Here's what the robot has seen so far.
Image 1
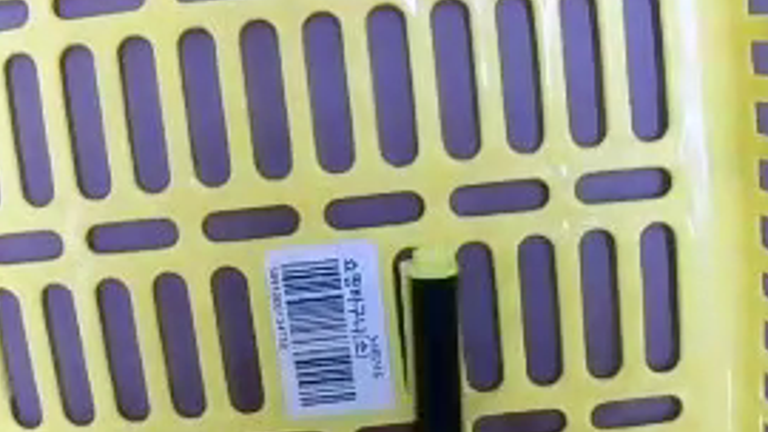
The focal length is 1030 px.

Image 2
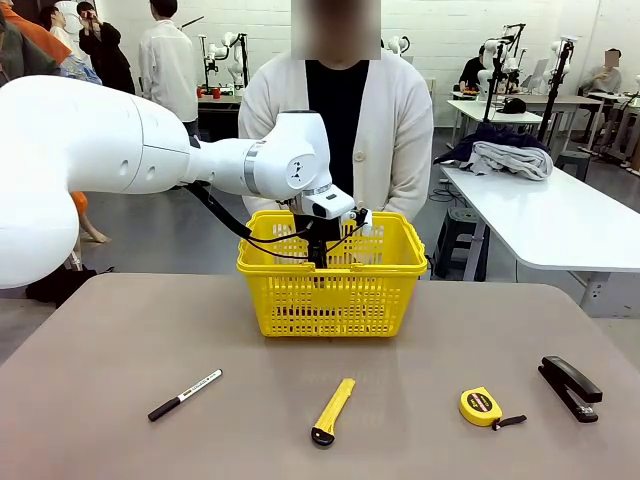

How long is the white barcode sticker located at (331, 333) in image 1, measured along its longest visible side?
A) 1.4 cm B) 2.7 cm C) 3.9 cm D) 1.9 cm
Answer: C) 3.9 cm
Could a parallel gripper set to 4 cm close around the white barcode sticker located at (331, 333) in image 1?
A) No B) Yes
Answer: B) Yes
